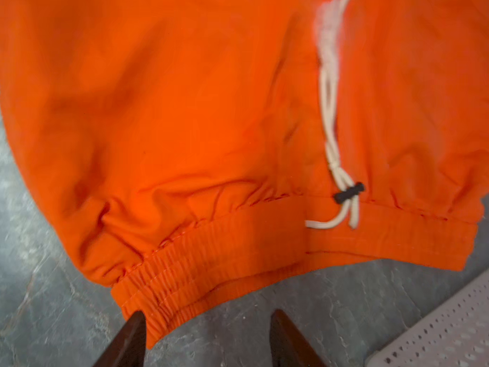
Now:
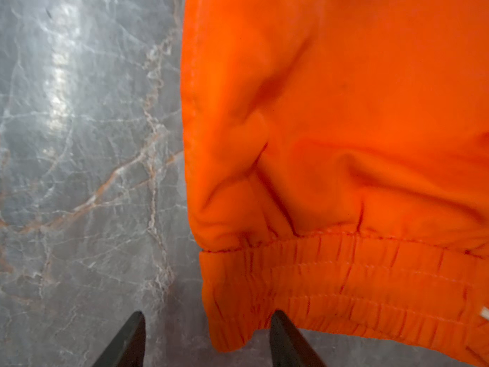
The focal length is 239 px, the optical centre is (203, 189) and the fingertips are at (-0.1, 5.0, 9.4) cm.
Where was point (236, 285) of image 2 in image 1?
[140, 297]
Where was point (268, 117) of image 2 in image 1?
[99, 196]
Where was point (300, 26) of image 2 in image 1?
[91, 140]
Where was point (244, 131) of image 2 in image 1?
[81, 213]
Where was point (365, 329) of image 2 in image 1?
[255, 280]
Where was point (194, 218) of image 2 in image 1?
[82, 271]
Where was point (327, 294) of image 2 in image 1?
[204, 272]
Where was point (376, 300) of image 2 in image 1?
[234, 258]
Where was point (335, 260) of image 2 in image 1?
[194, 249]
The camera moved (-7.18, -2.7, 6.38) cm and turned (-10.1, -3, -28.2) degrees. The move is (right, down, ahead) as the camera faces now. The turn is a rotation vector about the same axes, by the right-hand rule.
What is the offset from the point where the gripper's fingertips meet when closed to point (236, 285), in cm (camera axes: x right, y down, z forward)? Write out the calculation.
Same point in image 1: (140, 297)
Lens distortion: small
Without the rotation = (140, 297) rotated by (10.1, 3, 28.2) degrees = (125, 214)
Parallax in x = 125 - 236 = -111 px
Pixels from centre = 125 - 203 = -78 px
Depth = (focal length * move right - pixels from centre * move ahead) / parallax = (239 * (-7.18) - (-78) * 6.38) / (-111) = (-1716.02 - (-497.64)) / (-111) = -1218.38 / (-111) = 11.0 cm
Right of the camera ~ 1.5 cm
Down from the camera ~ 4.2 cm
Offset = (right, down, depth) - fingertips = (1.5, 4.2, 11.0) - (-0.1, 5.0, 9.4) = (1.6, -0.8, 1.6) cm
Would the fingertips close on that exact spot? no
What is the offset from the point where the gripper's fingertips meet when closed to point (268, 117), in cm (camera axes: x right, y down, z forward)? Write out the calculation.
Same point in image 1: (99, 196)
Lens distortion: small
Without the rotation = (99, 196) rotated by (10.1, 3, 28.2) degrees = (130, 108)
Parallax in x = 130 - 268 = -138 px
Pixels from centre = 130 - 203 = -73 px
Depth = (focal length * move right - pixels from centre * move ahead) / parallax = (239 * (-7.18) - (-73) * 6.38) / (-138) = (-1716.02 - (-465.74)) / (-138) = -1250.28 / (-138) = 9.1 cm
Right of the camera = (x - centre x) * depth / focal length = (268 - 203) * 9.1 / 239 = 2.5 cm
Down from the camera = (y - centre y) * depth / focal length = (117 - 189) * 9.1 / 239 = -2.7 cm
Offset = (right, down, depth) - fingertips = (2.5, -2.7, 9.1) - (-0.1, 5.0, 9.4) = (2.6, -7.7, -0.3) cm
Would the fingertips close on that exact spot? no
